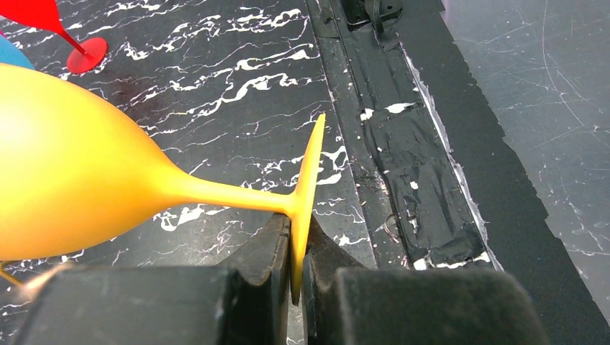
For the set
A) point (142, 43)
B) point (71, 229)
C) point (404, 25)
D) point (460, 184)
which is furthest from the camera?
point (142, 43)

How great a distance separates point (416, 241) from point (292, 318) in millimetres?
129

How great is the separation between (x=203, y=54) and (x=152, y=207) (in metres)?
0.375

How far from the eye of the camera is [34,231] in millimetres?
104

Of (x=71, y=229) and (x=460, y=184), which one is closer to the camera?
(x=71, y=229)

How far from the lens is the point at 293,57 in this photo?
39.6cm

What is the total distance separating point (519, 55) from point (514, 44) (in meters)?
0.016

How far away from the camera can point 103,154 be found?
0.356 feet

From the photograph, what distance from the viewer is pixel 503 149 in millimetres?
287

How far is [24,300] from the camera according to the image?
0.345 meters

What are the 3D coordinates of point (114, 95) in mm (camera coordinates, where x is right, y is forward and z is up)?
(-269, 449, 117)

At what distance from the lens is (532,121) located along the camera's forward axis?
0.957ft

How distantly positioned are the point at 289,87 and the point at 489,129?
22.0cm

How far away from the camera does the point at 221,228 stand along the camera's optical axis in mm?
323

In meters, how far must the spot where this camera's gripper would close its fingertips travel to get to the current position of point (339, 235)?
0.153

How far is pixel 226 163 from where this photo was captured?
35.4 centimetres

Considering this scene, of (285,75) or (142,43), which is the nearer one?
(285,75)

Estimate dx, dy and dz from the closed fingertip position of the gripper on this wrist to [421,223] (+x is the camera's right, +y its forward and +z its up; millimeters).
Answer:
(113, 133, -26)

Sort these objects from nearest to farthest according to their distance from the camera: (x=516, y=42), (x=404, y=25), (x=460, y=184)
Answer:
(x=460, y=184) < (x=516, y=42) < (x=404, y=25)

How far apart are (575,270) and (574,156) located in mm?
101

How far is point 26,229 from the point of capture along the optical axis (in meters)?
0.102

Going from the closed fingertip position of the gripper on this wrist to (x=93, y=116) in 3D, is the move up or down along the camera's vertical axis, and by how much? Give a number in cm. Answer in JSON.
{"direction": "up", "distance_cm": 4.0}

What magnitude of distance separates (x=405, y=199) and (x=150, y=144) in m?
0.237

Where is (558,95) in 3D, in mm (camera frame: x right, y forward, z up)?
(250, 295, 77)

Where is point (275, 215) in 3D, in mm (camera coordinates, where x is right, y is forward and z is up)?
(-10, 127, -16)

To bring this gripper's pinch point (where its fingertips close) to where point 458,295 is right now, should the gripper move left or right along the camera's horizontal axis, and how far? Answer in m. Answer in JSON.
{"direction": "right", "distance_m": 0.019}

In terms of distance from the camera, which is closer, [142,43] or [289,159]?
[289,159]
